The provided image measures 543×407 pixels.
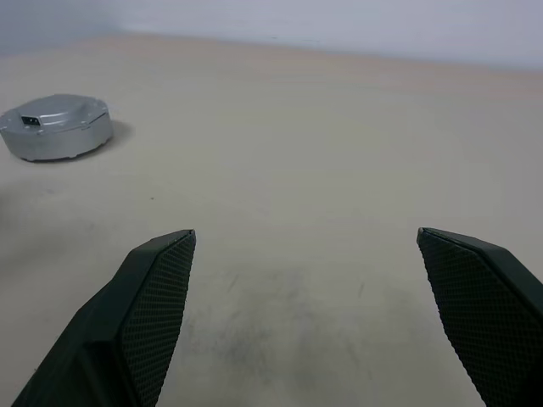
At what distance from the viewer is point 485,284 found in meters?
0.072

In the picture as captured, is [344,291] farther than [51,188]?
No

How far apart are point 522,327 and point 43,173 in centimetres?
30.5

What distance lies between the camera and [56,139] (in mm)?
265

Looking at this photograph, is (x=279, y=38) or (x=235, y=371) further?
(x=279, y=38)

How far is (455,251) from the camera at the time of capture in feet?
0.275

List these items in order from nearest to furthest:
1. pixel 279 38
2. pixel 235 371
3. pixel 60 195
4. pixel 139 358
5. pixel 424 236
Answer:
pixel 139 358
pixel 424 236
pixel 235 371
pixel 60 195
pixel 279 38

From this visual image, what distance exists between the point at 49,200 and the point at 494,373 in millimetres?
266

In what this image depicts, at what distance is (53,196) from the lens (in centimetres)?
24.1

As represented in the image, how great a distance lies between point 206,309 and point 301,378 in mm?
54

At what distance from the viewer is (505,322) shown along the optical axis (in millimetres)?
66

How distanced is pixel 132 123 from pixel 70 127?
7.5 cm

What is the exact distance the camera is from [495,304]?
69mm

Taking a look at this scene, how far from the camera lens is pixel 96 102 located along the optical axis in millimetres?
298

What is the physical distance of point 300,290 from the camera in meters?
0.171

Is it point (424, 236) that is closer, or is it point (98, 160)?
point (424, 236)

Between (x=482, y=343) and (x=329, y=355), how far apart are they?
81mm

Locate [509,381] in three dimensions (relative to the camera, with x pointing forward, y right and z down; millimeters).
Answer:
(65, 47, 35)

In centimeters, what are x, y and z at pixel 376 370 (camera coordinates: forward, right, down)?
(13.6, 4.4, 6.9)

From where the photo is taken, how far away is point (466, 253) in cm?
8.0

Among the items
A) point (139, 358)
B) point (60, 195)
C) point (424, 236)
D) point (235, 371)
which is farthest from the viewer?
point (60, 195)

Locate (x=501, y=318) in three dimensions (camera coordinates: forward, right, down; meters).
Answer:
(0.067, 0.047, 0.023)

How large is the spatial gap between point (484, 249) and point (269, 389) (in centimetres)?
9.9
